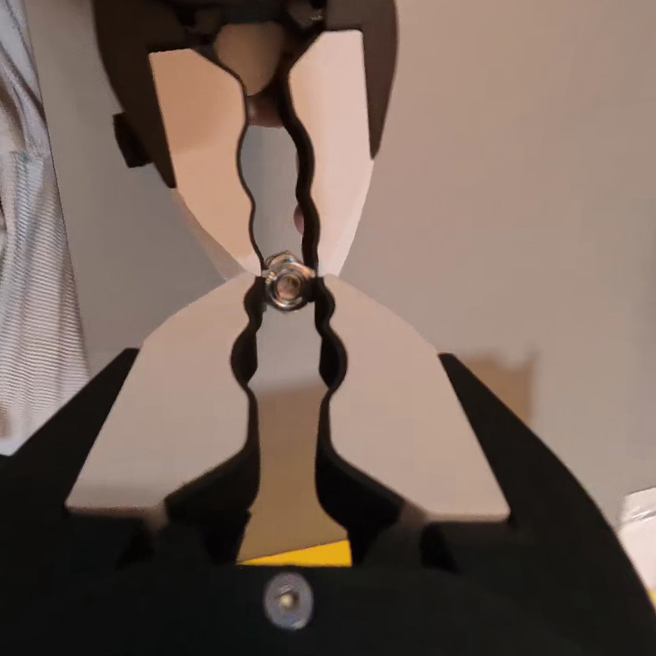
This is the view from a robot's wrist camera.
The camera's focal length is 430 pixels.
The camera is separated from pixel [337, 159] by 15cm.
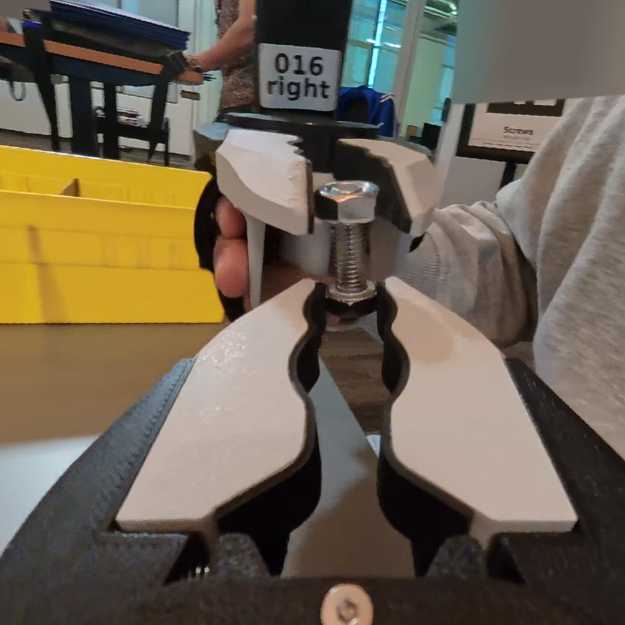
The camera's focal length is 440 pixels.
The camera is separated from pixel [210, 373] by 9cm.
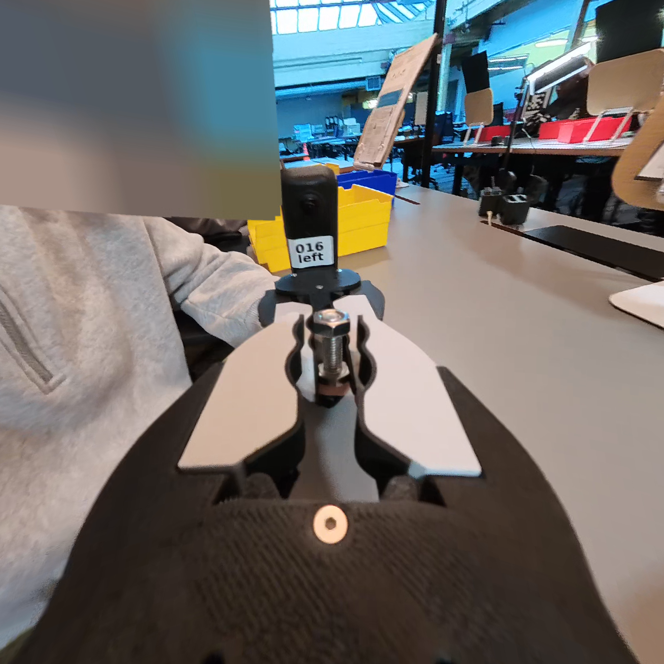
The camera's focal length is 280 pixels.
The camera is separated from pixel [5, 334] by 18cm.
